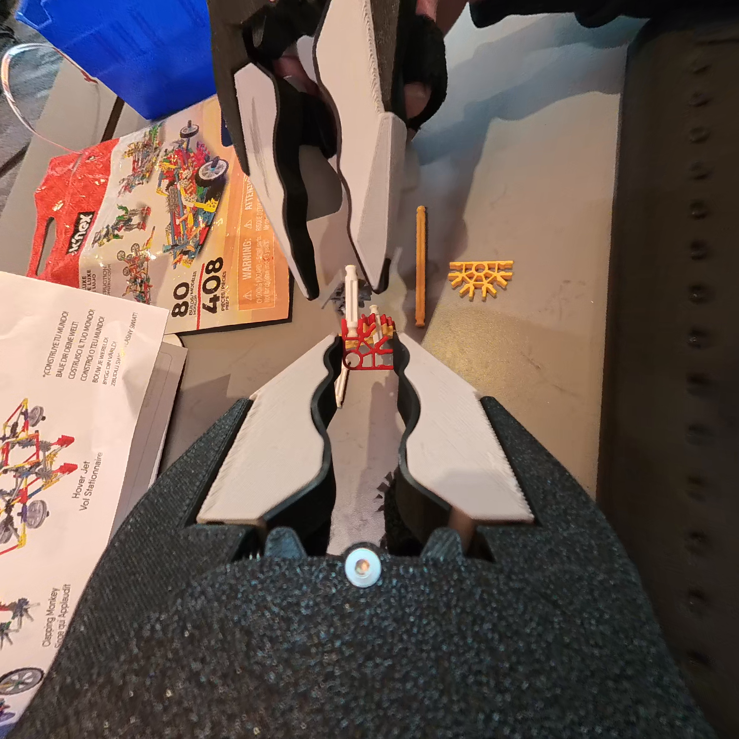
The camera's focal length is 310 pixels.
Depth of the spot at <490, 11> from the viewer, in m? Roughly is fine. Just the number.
0.18
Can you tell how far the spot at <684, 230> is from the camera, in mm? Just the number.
152
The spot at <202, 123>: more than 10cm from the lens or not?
Yep.
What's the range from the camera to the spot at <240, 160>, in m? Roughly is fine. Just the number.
0.15
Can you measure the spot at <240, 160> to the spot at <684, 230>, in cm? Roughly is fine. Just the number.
22
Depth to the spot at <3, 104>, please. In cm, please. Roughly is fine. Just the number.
221
